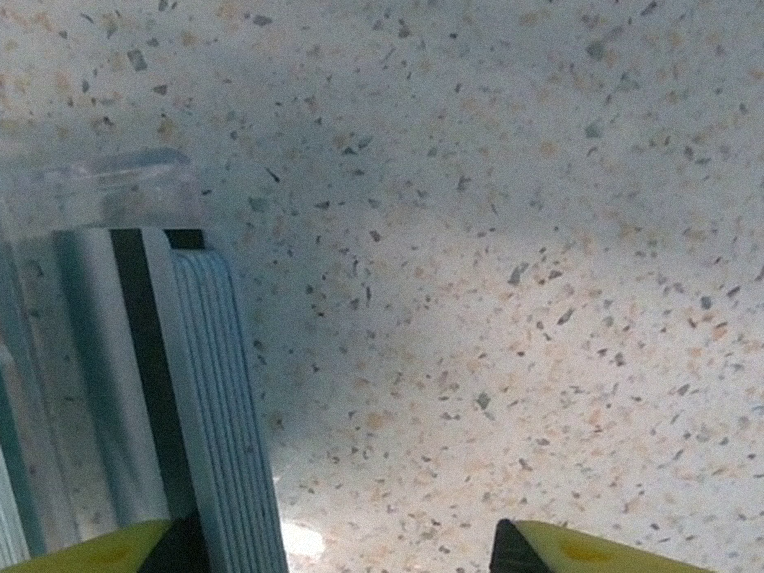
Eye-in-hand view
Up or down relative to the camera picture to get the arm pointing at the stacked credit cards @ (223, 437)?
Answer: Up.
